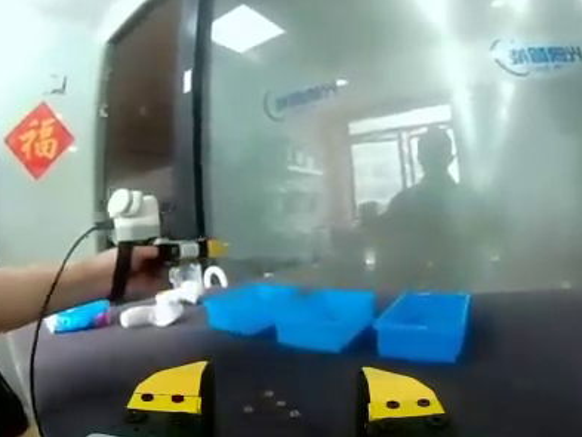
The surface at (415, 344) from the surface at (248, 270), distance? Around 26.6 inches
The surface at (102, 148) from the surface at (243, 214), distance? Around 48.8 inches
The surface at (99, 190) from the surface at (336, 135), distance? Around 58.4 inches
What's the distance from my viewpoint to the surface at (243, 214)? Around 37.8 inches
